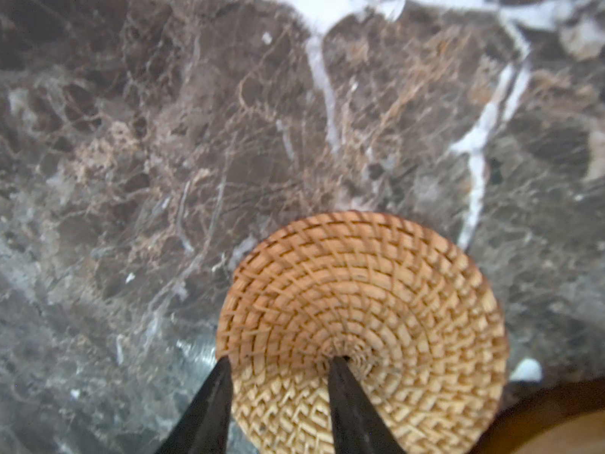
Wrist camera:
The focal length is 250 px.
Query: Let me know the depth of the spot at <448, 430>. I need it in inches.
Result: 3.9
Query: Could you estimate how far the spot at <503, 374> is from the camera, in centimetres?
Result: 9.8
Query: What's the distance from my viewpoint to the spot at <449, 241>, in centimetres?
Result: 9.5
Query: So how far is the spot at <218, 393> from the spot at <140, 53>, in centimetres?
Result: 11.4
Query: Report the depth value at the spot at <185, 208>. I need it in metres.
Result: 0.097
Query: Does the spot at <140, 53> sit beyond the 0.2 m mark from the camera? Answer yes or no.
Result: no
